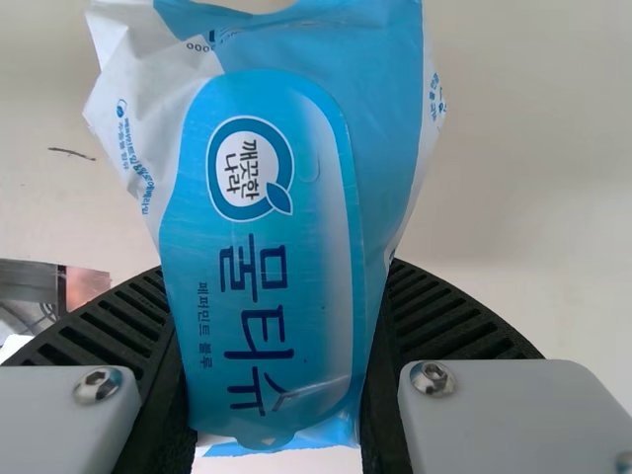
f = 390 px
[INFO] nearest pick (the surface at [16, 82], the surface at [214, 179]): surface at [214, 179]
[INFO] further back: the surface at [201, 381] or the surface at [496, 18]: surface at [496, 18]
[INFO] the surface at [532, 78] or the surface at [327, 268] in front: surface at [327, 268]
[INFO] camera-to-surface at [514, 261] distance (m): 0.181
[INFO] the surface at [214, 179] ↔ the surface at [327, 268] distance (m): 0.026
